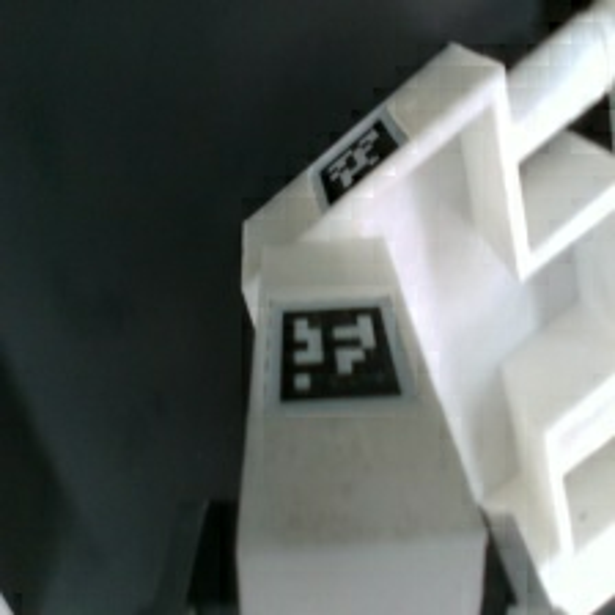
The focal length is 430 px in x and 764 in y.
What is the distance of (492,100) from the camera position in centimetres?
10.6

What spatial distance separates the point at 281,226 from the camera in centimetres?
12.1

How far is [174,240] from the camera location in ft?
0.436

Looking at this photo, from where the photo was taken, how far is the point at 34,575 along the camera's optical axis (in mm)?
153

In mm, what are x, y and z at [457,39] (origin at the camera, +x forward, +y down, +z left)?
(131, -44, -44)

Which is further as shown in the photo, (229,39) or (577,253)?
(577,253)

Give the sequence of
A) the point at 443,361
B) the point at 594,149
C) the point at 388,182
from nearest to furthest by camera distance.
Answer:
the point at 388,182, the point at 594,149, the point at 443,361

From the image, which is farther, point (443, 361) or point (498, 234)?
point (443, 361)

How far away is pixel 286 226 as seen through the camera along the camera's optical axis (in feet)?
0.392

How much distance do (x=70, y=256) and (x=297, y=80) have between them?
0.074 meters

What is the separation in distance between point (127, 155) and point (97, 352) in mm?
38

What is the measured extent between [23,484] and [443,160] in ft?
0.491

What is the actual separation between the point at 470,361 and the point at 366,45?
72mm

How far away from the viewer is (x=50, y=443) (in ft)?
0.469

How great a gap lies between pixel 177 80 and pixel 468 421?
0.118 metres

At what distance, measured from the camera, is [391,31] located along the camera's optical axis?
5.02 inches

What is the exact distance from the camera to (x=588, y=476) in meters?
0.155

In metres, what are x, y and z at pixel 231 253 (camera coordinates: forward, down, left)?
(0.136, -0.009, 0.025)

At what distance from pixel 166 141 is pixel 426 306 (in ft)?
0.288

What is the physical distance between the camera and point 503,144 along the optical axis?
11.0 centimetres

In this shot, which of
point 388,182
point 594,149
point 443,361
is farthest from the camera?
point 443,361

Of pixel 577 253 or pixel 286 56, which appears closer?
pixel 286 56

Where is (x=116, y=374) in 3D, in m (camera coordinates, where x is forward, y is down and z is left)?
(0.140, 0.013, 0.063)
